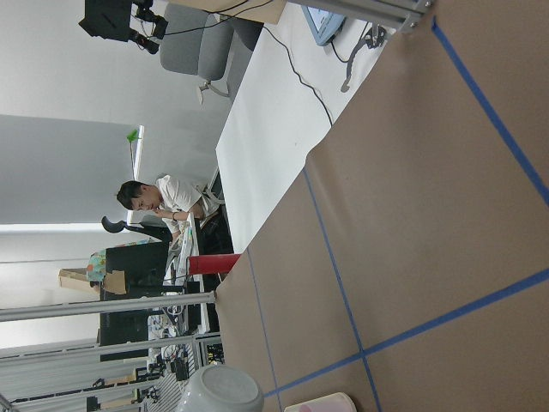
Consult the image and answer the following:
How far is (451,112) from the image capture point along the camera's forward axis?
513 mm

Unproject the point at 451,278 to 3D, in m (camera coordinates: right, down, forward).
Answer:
(0.228, 0.095, 0.513)

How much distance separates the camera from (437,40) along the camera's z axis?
0.53 meters

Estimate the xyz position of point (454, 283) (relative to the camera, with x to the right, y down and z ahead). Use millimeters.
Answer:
(229, 101, 509)

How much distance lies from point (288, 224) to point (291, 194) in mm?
71

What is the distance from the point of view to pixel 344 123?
2.395 ft

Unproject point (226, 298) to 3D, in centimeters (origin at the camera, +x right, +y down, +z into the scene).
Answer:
(-16.6, 32.0, 135.6)

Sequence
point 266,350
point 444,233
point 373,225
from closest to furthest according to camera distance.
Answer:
point 444,233 → point 373,225 → point 266,350

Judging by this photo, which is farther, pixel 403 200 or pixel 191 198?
pixel 191 198

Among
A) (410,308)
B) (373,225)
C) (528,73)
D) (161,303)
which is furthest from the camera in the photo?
(161,303)

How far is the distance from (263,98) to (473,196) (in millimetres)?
959

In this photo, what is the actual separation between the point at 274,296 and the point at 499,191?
2.174 feet

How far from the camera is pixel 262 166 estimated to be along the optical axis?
1.34 metres

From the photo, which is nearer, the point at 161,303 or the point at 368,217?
the point at 368,217

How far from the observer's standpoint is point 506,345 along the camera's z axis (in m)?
0.44

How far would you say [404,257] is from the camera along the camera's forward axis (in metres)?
0.59

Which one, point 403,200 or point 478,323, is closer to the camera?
point 478,323

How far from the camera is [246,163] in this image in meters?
1.48

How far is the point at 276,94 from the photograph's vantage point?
124.0cm

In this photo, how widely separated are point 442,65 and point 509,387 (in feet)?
1.31

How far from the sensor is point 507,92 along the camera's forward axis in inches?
17.49

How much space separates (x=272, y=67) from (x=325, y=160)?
0.61m

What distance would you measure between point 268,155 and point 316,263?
559 millimetres
